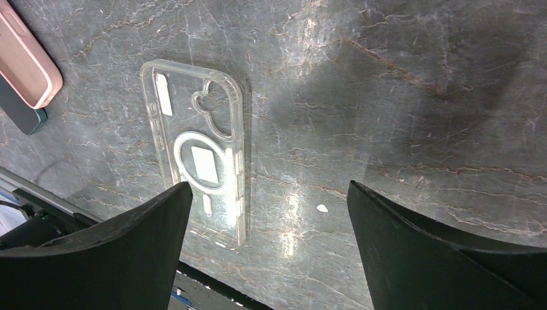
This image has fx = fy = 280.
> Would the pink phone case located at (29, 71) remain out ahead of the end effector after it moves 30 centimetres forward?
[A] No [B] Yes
[A]
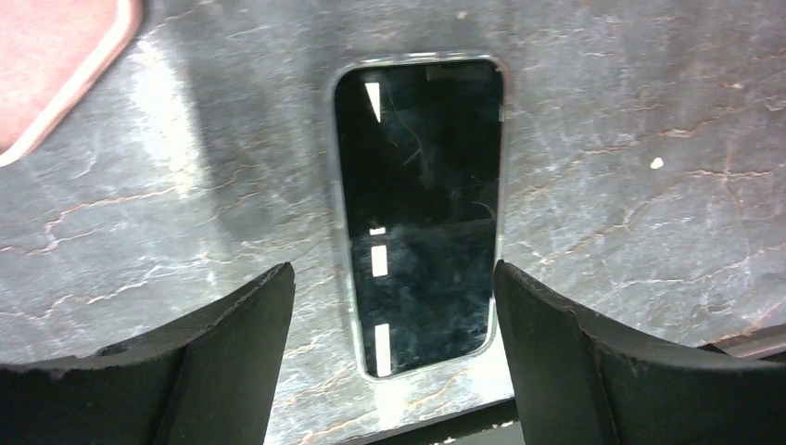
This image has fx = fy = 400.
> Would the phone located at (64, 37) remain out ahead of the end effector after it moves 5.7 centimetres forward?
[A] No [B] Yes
[A]
